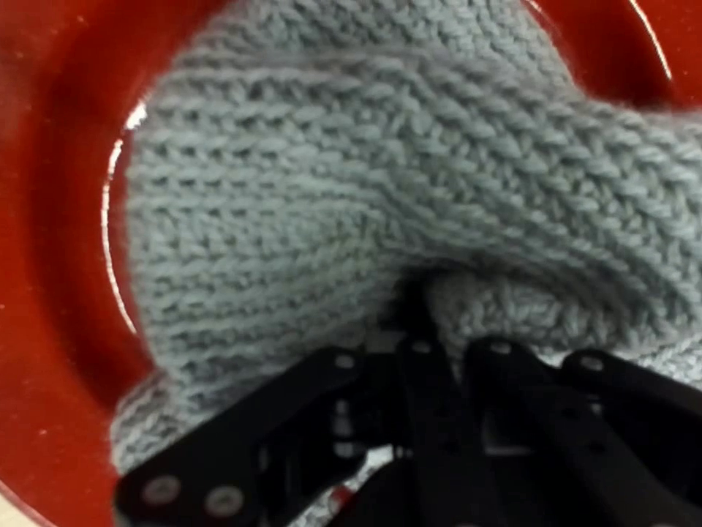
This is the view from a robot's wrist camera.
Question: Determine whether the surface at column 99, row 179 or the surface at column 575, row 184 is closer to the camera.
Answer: surface at column 575, row 184

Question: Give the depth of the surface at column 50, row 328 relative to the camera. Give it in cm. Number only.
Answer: 15.5

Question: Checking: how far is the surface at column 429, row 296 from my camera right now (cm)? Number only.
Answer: 14.6

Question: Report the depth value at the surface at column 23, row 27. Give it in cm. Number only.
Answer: 13.6

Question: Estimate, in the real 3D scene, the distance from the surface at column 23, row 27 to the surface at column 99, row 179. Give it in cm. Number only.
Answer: 4.2

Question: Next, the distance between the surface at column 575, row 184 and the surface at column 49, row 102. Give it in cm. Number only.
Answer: 13.8

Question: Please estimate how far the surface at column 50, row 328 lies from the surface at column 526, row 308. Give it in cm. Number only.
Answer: 13.4

